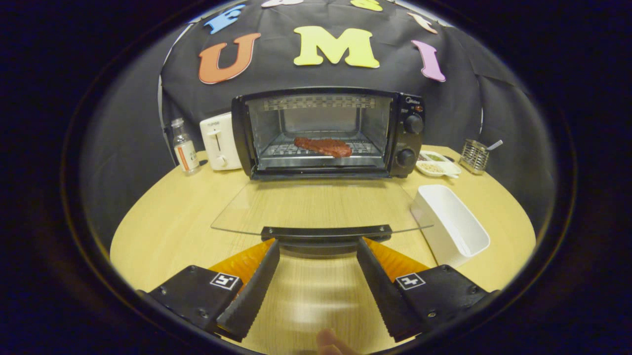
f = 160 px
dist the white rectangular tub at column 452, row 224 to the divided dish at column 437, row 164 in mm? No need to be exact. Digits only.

231

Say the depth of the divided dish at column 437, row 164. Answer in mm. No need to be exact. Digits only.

341

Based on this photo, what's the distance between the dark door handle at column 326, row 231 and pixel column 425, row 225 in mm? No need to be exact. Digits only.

144

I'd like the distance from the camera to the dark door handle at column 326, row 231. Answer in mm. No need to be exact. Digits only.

160

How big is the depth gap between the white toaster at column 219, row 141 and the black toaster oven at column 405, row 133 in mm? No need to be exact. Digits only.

74

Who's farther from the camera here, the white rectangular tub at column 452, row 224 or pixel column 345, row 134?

pixel column 345, row 134

